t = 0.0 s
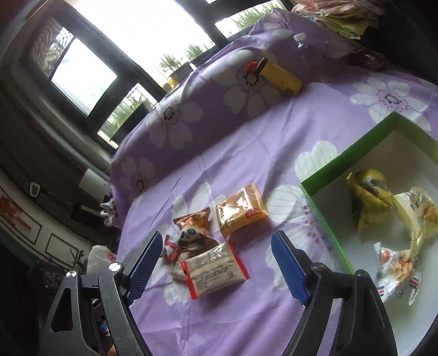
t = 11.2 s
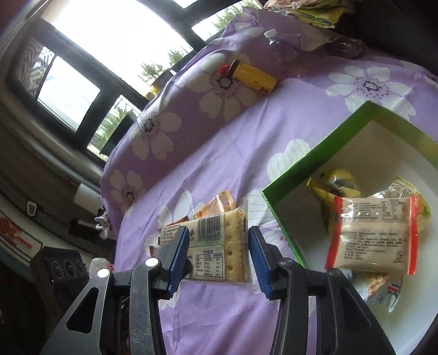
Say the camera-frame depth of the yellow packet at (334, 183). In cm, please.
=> It's 15.1 centimeters away.
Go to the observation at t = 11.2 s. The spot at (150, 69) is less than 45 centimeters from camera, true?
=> no
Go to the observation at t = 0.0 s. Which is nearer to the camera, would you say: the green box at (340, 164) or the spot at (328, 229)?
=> The spot at (328, 229) is closer.
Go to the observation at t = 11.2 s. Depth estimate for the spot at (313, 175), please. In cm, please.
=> It's 18.6 centimeters away.
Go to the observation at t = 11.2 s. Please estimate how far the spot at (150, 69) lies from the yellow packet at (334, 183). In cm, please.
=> I'd say 133.5 centimeters.
